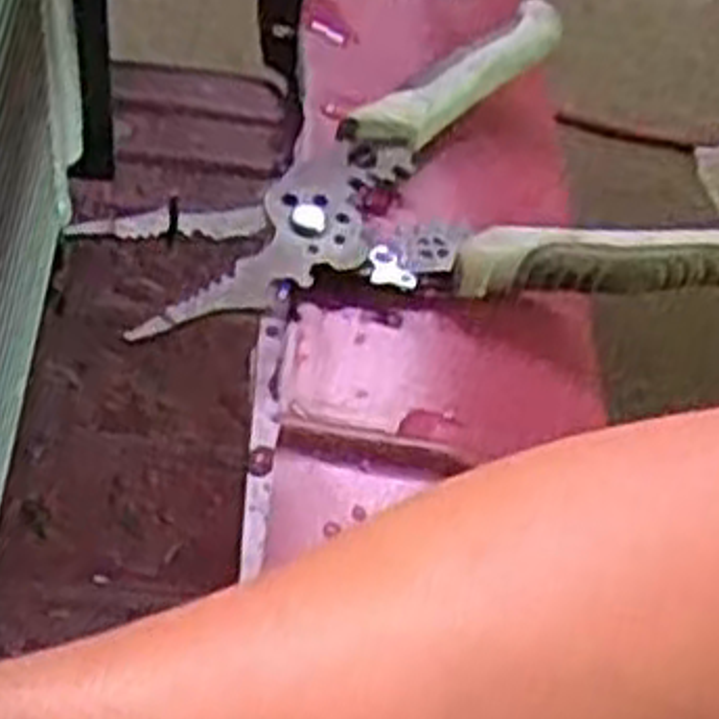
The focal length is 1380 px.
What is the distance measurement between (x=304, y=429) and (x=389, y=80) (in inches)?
6.70

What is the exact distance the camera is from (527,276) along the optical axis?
40.6 cm

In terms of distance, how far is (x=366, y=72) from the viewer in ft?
1.565

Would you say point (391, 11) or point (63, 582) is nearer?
point (391, 11)

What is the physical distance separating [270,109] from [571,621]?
69.0cm

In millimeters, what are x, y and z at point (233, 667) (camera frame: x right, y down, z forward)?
(-22, 54, 237)

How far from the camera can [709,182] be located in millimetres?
1443

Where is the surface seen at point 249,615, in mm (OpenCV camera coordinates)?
(-20, 47, 250)

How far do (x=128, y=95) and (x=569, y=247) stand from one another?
22.84 inches

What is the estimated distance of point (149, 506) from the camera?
0.715 meters

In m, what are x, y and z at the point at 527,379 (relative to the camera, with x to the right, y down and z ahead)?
(0.048, 0.006, 0.399)

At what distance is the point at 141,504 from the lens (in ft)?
2.358

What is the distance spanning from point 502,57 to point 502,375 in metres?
0.125

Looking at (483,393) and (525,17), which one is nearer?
(483,393)

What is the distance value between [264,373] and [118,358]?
290mm

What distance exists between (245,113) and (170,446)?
0.270m

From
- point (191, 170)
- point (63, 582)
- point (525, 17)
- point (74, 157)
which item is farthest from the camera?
point (191, 170)

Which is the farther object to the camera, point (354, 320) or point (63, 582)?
point (63, 582)

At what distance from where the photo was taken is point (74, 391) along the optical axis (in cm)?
76.7

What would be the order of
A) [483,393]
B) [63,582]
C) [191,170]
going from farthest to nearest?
[191,170]
[63,582]
[483,393]

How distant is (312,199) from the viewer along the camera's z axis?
1.334ft

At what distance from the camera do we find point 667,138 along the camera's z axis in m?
1.394

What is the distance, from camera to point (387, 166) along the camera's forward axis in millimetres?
427
